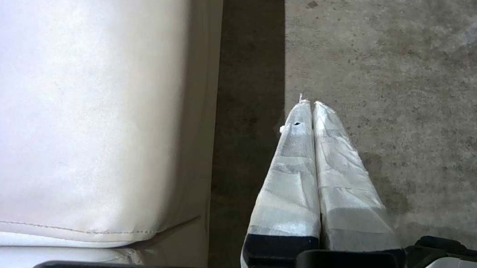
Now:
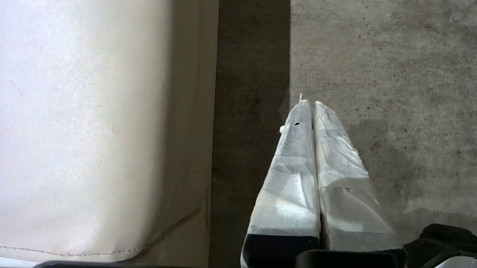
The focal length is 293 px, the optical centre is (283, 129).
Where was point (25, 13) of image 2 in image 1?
[70, 28]
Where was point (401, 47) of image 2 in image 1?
[388, 71]
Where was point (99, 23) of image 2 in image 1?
[129, 36]
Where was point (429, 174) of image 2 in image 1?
[418, 189]
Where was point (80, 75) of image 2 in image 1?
[111, 78]
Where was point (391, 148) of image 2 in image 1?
[381, 164]
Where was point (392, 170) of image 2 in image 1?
[383, 185]
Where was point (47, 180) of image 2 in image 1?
[78, 166]
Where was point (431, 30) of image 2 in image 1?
[414, 55]
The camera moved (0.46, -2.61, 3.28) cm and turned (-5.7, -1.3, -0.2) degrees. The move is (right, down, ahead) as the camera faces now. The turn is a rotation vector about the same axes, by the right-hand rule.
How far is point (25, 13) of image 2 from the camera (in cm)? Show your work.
In image 1: (70, 28)
Lens distortion: small
Without the rotation = (70, 28) rotated by (5.7, 1.3, 0.2) degrees = (72, -5)
Disparity in x = 72 − 25 = 47 px
Pixels from centre = 72 − 283 = -211 px
Depth = (focal length × move right − pixels from centre × move ahead) / disparity = (293 × 0.46 − (-211) × 3.28) / 47 = (134.78 − (-692.08)) / 47 = 826.86 / 47 = 17.6 cm
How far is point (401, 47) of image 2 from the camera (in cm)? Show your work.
In image 1: (388, 71)
Lens distortion: small
Without the rotation = (388, 71) rotated by (5.7, 1.3, 0.2) degrees = (399, 40)
Disparity in y = 40 − 47 = -7 px, too small to triangulate
Depth ≈ 64.5 cm
